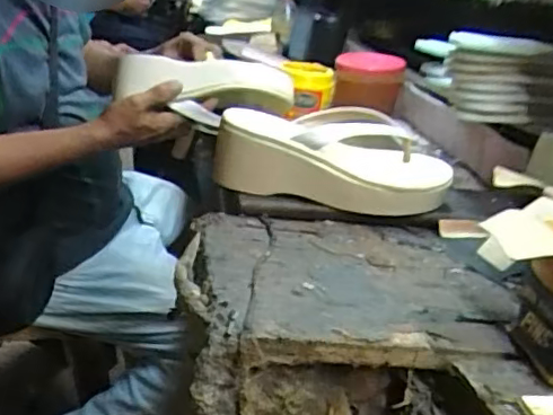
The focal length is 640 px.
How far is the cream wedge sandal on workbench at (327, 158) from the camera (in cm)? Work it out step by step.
Edges: (215, 148), (453, 179)
Actual size ≈ 26.4 cm
Apparent size = √((453 - 215)² + (179 - 148)²) = 240 px
Distance = focal length × actual size / apparent size = 640 × 26.4 / 240 = 70.4 cm
